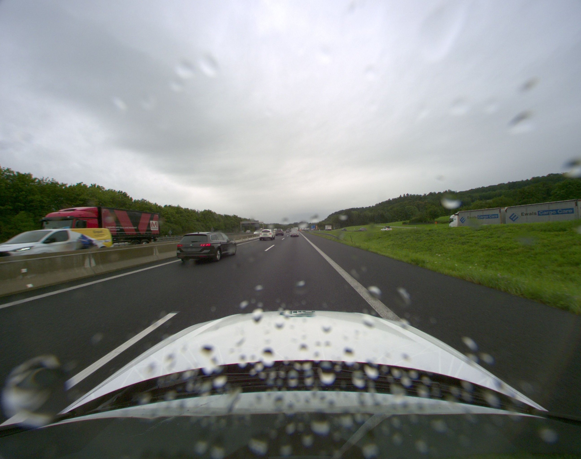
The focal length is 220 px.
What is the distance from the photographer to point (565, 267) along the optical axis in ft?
23.1

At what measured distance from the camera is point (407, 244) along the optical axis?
1755 centimetres

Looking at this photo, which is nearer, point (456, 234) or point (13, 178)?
point (456, 234)

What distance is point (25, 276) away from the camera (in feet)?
19.1

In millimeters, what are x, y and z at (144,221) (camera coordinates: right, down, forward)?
(-15402, -665, 22358)

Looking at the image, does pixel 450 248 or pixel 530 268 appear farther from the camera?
pixel 450 248

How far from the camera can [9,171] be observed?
125 ft

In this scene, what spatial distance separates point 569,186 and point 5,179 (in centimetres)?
12442

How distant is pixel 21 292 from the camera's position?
18.2 ft

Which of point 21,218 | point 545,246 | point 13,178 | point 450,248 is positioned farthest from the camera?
point 13,178

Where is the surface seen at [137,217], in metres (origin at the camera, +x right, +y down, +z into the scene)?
(-15.52, -1.08, 21.55)

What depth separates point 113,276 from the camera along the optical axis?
756 centimetres

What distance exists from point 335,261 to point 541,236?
9.73m

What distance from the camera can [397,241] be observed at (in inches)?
789

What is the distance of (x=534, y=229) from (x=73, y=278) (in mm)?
20284

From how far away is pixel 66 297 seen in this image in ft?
16.8

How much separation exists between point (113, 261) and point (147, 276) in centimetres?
247

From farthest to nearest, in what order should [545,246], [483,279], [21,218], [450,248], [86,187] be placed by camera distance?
[86,187], [21,218], [450,248], [545,246], [483,279]

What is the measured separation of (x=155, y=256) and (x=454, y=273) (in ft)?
42.3

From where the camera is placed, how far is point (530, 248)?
31.1ft

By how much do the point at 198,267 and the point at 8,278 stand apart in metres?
4.91

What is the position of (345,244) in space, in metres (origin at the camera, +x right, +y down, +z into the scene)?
(5.17, 1.59, 21.90)

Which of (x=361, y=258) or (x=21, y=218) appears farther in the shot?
(x=21, y=218)
